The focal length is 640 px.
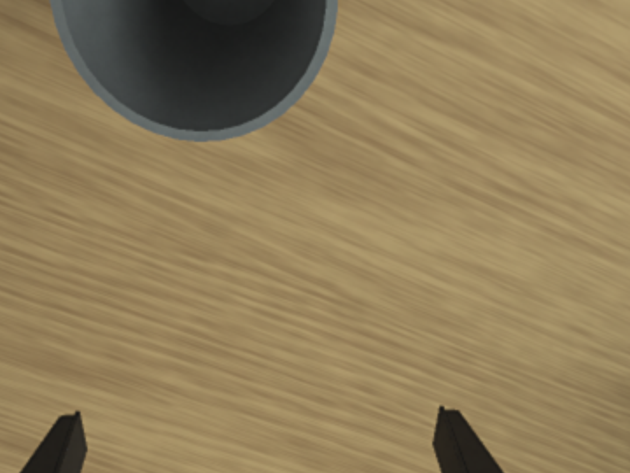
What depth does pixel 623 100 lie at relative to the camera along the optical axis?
0.954ft

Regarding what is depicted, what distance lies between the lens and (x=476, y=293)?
0.334 m

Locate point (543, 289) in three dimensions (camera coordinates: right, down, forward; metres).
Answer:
(0.116, 0.028, 0.335)

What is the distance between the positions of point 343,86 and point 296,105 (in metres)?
0.022

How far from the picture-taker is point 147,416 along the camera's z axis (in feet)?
1.200

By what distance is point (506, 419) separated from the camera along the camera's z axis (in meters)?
0.375

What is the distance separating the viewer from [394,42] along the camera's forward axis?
275mm

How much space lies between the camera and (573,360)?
0.356 metres

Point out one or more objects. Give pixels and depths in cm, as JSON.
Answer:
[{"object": "cup", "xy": [195, 32], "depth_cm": 24.6}]

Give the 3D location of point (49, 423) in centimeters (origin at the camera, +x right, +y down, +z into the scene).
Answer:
(-15.7, 11.0, 36.6)

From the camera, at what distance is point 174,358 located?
1.138ft

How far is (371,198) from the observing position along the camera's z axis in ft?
1.009
